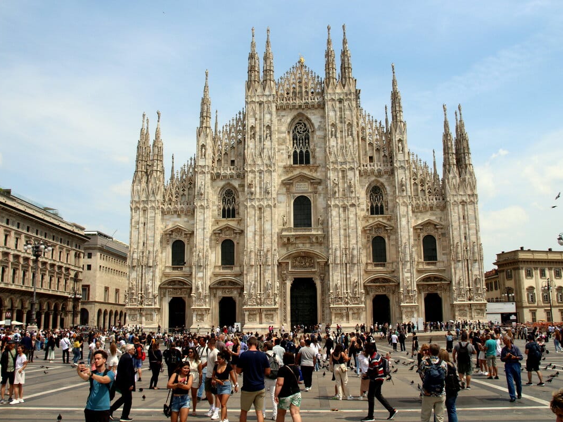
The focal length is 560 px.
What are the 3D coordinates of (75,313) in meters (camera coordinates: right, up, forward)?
(-23.99, -11.96, 64.91)

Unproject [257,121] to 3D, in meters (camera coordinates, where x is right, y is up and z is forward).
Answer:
(-1.97, 7.31, 45.39)

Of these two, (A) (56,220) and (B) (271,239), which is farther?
(A) (56,220)

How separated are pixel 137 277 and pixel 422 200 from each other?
23.1 metres

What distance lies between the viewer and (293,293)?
44.1 metres

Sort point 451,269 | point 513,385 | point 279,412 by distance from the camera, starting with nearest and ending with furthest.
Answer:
point 279,412
point 513,385
point 451,269

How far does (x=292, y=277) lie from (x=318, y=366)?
22392 mm

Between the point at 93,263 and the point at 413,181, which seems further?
the point at 93,263

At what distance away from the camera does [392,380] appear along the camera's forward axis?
17.0 metres

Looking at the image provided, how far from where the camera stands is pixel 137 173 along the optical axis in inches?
1788

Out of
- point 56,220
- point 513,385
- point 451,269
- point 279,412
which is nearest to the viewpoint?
point 279,412

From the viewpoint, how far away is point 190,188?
4603 centimetres

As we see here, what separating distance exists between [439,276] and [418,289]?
188 centimetres

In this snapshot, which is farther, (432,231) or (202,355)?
(432,231)

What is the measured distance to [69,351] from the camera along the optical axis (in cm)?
2626

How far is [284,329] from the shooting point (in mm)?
42036

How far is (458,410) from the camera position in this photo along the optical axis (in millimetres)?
11863

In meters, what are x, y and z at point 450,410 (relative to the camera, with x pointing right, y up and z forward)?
(2.90, -3.41, 9.60)

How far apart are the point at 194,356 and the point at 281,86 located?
3738 cm

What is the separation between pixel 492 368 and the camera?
56.3 ft

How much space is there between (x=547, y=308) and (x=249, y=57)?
4520 centimetres

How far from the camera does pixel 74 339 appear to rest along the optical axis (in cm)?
2384

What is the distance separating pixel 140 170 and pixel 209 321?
44.3 ft
